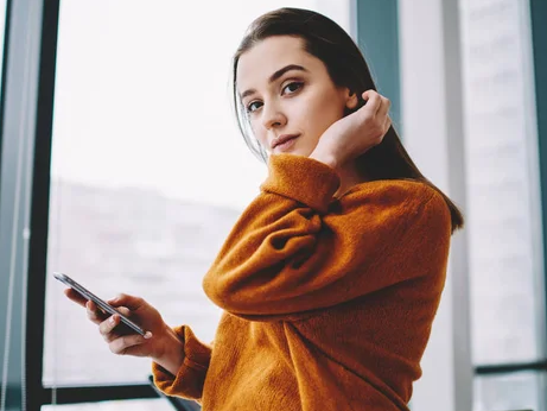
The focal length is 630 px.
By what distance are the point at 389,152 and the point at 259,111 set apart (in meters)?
0.22

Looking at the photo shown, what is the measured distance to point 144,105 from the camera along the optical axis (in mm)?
1688

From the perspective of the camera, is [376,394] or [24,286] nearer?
[376,394]

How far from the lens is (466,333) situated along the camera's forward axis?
2088 millimetres

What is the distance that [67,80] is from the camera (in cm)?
157

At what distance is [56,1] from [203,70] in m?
0.43

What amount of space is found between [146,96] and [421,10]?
3.53ft

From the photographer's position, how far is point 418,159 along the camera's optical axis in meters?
2.15

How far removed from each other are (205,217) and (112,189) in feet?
0.95

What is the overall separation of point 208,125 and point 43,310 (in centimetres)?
67

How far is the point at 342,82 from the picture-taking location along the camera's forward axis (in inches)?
38.9

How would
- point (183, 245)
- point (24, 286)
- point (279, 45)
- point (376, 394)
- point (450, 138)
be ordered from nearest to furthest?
point (376, 394) < point (279, 45) < point (24, 286) < point (183, 245) < point (450, 138)

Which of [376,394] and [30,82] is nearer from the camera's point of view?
[376,394]

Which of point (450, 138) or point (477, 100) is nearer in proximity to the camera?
point (450, 138)

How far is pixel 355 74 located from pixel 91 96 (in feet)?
2.77

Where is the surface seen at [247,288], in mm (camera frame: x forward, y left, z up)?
(771, 32, -101)

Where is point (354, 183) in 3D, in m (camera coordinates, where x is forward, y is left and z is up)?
(1.00, -0.13, 0.04)

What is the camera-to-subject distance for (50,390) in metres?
1.46

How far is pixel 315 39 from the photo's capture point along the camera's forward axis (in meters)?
0.97

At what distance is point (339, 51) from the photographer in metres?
0.99

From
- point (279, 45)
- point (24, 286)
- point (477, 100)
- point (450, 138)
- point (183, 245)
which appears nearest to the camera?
point (279, 45)

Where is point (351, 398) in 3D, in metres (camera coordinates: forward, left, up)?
(0.76, -0.10, -0.23)

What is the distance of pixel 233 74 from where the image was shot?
1100 millimetres
